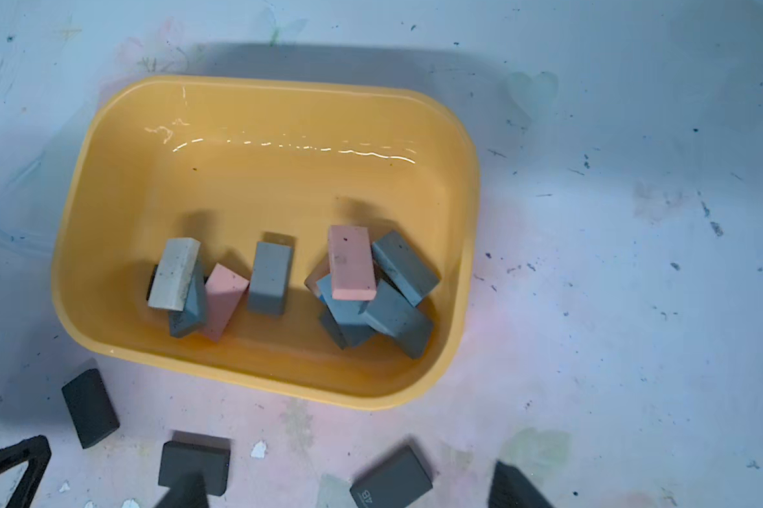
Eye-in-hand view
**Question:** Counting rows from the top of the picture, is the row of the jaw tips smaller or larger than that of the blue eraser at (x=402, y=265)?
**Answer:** The row number is larger for the jaw tips.

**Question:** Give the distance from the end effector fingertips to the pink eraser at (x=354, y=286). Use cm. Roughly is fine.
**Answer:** 16 centimetres.

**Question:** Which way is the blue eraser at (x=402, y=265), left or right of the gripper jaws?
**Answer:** Right.

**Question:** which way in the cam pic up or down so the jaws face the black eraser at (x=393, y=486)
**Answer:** The answer is down.

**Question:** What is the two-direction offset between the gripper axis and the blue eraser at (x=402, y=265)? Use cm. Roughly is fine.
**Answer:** The gripper should go 4 centimetres right and 5 centimetres down.

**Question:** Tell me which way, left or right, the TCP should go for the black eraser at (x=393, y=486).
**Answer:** From what I can see, right.

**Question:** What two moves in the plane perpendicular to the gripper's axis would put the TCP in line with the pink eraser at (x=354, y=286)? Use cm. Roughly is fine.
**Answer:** Shift 1 centimetre right and 5 centimetres down.

